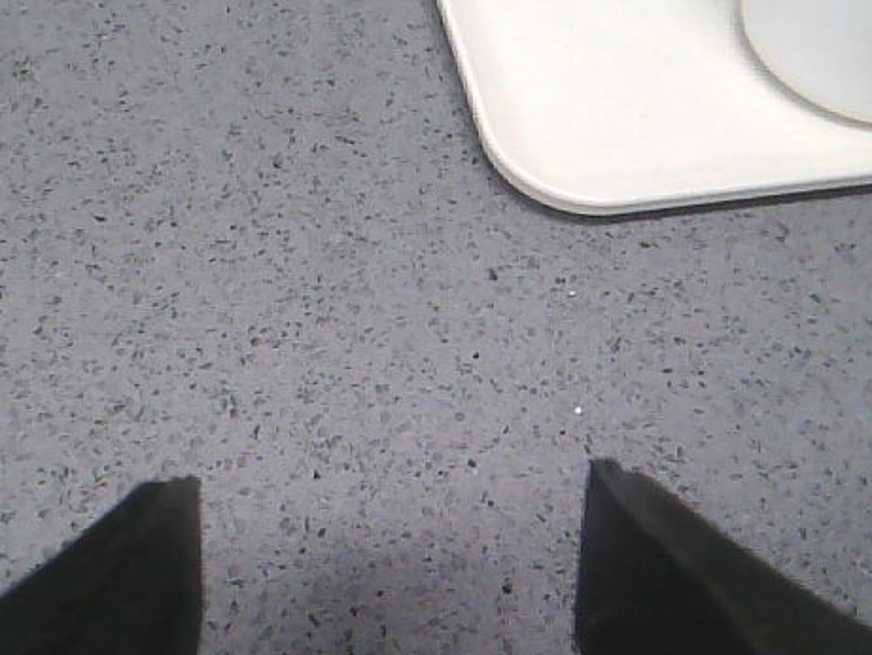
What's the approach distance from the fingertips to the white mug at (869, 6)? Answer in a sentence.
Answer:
Looking down the gripper's axis, the fingertips are behind the white mug at (869, 6) by 20.2 cm.
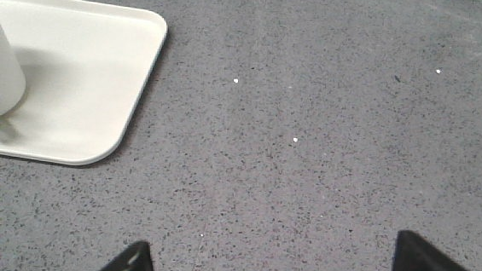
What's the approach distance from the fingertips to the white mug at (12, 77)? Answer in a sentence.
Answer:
Looking down the gripper's axis, the fingertips are behind the white mug at (12, 77) by 29.2 cm.
